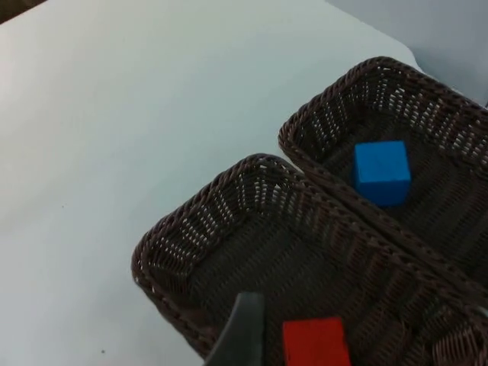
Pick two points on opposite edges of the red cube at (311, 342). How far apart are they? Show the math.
Physical size ≈ 5.0 cm
Opposite edges: (283, 344), (344, 341)
Size in the image = √((344 − 283)² + (344 − 341)²) = 61 px
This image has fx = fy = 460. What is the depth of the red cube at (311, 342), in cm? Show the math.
Depth = focal length × physical size / size in the image = 460 × 5.0 / 61 = 37.7 cm
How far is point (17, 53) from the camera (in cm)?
68.7
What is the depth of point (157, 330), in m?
0.458
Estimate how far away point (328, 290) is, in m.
0.463
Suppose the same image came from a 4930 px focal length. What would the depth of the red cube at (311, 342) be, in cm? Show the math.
Depth = focal length × physical size / size in the image = 4930 × 5.0 / 61 = 404.1 cm
